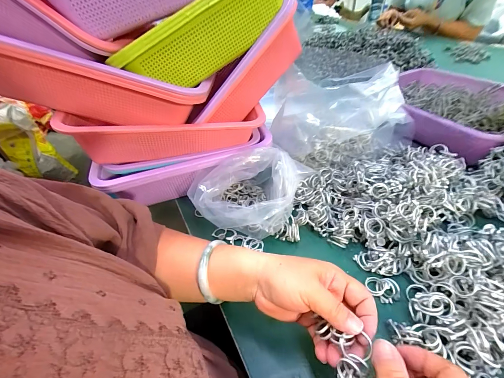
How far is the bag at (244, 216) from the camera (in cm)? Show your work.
Edges: (272, 146), (219, 228)
Actual span ≈ 15.3 cm
Span in pixels = √((272 - 219)² + (228 - 146)²) = 98 px
Focal length ≈ 250 px
Distance from the camera = focal length × actual span / span in pixels = 250 × 15.3 / 98 = 39.0 cm
